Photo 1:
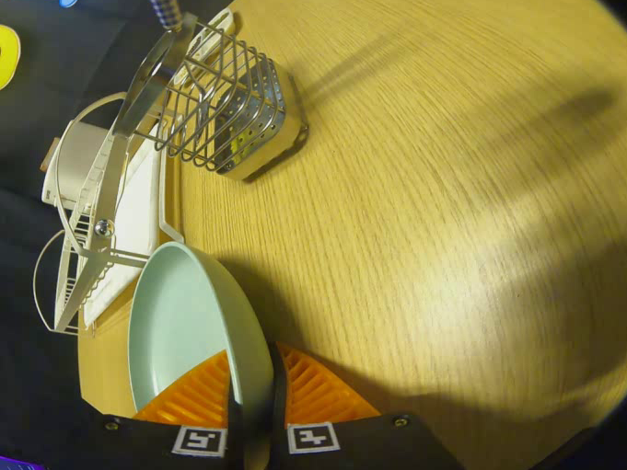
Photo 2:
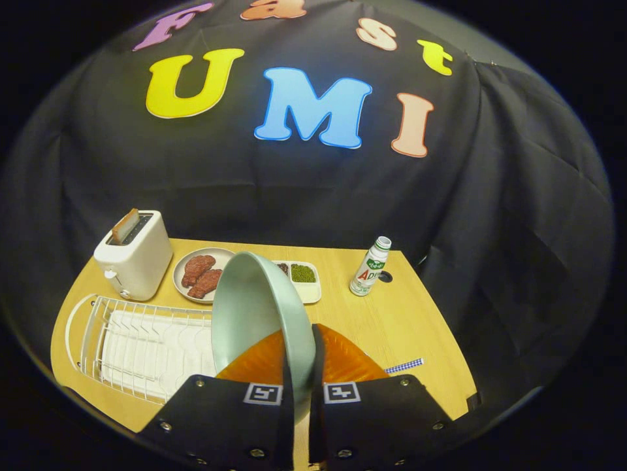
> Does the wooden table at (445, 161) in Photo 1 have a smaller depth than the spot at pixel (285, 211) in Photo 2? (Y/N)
Y
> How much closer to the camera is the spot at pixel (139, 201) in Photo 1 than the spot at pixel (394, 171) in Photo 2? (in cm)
38.4 centimetres
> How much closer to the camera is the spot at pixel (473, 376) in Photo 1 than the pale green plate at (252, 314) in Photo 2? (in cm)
11.9 centimetres
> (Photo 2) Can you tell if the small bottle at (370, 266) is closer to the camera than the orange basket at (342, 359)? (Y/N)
N
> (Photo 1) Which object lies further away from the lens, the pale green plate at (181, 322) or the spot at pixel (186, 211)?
The spot at pixel (186, 211)
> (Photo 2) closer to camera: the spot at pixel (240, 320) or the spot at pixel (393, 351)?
The spot at pixel (240, 320)
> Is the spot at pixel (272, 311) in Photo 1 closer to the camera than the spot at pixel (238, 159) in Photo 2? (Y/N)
Y
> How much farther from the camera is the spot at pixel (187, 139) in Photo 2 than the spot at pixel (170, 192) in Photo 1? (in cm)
22.4 centimetres
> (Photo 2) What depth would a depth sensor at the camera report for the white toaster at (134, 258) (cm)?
Approximately 34.1 centimetres
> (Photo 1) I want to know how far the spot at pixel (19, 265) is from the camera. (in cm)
Approximately 62.1 centimetres
